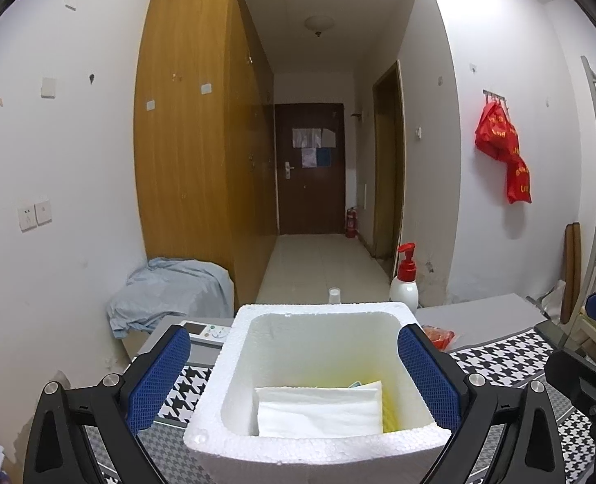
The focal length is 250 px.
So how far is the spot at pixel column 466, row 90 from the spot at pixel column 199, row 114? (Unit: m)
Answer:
1.475 m
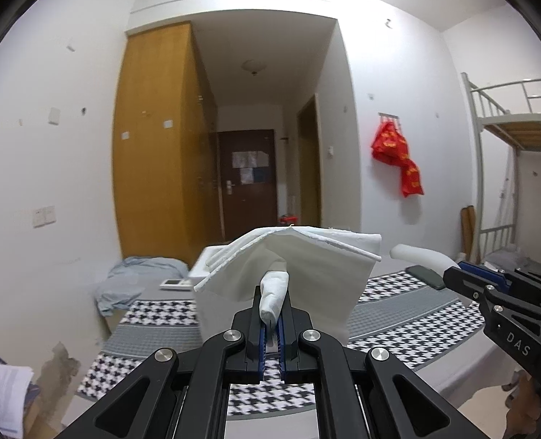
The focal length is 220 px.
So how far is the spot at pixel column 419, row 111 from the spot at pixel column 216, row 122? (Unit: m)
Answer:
3.179 m
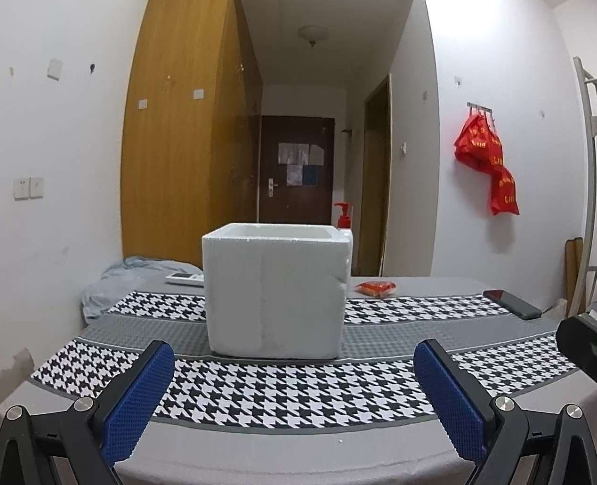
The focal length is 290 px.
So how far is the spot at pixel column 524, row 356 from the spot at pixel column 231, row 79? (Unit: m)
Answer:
2.123 m
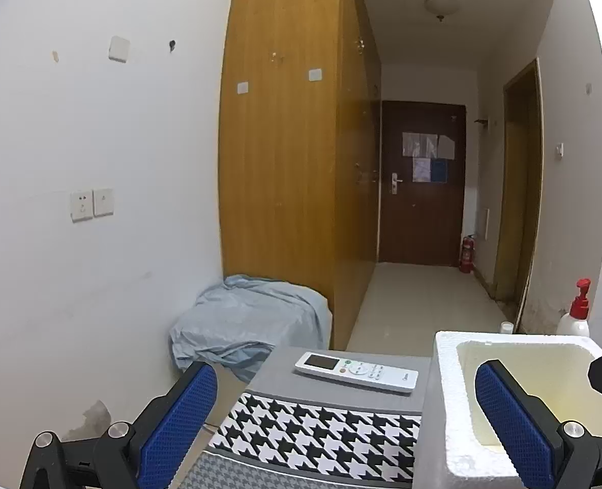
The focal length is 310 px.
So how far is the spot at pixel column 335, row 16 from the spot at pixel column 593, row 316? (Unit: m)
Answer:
1.848 m
